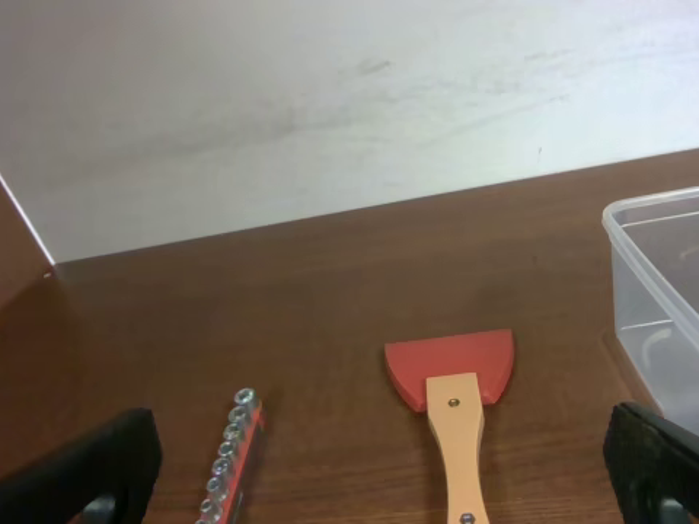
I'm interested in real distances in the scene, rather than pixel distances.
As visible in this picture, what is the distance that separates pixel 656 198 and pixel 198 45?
1.680 feet

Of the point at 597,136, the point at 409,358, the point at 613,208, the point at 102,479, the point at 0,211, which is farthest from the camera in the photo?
the point at 0,211

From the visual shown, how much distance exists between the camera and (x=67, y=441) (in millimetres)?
376

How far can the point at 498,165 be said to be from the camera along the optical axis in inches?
23.29

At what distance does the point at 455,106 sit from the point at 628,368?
375 mm

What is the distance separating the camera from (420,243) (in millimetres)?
513

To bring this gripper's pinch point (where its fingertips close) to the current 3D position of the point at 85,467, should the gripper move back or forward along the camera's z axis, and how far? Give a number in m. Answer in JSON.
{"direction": "back", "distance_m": 0.019}

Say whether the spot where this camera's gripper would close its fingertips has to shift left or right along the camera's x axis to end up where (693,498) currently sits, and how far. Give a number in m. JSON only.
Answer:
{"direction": "right", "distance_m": 0.045}

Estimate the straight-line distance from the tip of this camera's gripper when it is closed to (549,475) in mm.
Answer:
206

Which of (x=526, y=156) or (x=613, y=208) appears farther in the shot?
(x=526, y=156)

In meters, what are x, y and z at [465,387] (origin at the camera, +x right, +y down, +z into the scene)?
(0.075, 0.082, 0.301)

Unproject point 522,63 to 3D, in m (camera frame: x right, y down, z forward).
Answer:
(0.200, -0.230, 0.532)

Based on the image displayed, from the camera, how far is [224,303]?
1.650ft

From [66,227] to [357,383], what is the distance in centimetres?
55.2

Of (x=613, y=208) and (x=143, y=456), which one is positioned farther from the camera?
(x=613, y=208)

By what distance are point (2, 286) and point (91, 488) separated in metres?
0.697

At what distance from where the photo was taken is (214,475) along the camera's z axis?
0.291m

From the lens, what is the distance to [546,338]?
0.343 m

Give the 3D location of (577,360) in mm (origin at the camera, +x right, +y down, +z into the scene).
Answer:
(159, 69, 317)

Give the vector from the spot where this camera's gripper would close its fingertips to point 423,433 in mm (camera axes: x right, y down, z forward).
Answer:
(41, 75, 203)

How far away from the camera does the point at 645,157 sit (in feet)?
1.860

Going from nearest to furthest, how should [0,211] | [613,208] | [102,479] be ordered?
[102,479] → [613,208] → [0,211]

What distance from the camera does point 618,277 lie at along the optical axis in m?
0.272

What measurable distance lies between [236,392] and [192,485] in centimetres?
8.0

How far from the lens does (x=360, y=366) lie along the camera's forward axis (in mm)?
368

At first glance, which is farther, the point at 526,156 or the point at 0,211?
the point at 0,211

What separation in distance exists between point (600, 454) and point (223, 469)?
0.221m
